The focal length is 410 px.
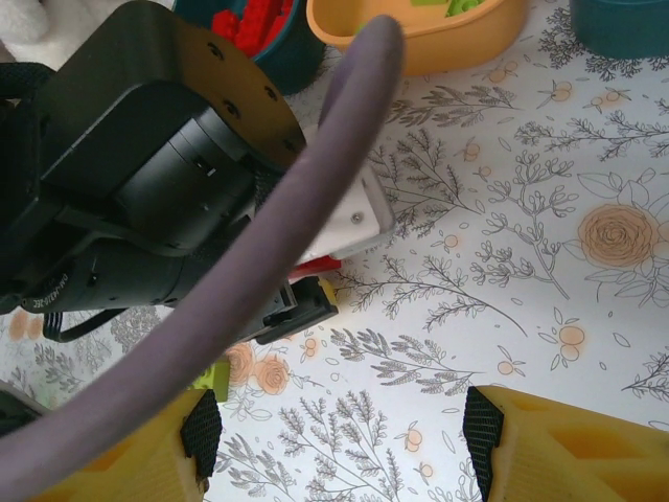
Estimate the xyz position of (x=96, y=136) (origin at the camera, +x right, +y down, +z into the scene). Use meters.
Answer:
(-0.064, -0.030, 0.107)

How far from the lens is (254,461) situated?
31.2cm

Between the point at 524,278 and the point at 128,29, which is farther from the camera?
the point at 524,278

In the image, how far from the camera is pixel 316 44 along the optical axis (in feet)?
1.186

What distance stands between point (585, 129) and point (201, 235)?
252 mm

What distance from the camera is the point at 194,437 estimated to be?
0.078 meters

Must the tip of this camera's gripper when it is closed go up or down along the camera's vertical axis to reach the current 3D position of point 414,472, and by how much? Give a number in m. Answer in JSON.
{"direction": "down", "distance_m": 0.105}

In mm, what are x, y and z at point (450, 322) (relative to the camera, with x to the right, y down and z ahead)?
(75, 48, 271)

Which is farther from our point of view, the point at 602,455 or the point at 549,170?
the point at 549,170

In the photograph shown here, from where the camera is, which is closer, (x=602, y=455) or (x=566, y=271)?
(x=602, y=455)

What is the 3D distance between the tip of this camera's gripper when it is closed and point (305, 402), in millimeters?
227

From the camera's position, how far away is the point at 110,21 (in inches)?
4.43

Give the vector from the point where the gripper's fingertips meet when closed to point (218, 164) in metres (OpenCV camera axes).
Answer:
(-0.036, -0.061, 0.028)

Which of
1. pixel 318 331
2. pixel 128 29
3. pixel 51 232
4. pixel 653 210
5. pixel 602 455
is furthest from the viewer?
pixel 318 331

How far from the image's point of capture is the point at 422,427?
0.861ft

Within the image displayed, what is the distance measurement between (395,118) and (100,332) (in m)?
0.373

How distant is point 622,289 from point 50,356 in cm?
55.7

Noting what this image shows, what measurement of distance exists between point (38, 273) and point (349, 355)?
0.682ft

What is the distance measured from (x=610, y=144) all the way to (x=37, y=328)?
2.006 feet

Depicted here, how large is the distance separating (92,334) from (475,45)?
46.0cm

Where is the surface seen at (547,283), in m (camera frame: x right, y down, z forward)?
(0.129, 0.020, 0.250)

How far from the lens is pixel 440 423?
0.848 feet

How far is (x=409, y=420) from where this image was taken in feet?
0.877

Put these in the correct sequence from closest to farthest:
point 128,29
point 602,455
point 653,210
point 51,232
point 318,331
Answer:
1. point 602,455
2. point 128,29
3. point 51,232
4. point 653,210
5. point 318,331

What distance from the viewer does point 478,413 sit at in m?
0.086

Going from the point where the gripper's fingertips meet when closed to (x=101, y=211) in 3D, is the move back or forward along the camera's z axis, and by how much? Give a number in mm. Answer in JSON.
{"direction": "forward", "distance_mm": 33}

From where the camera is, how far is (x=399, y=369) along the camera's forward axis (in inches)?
10.97
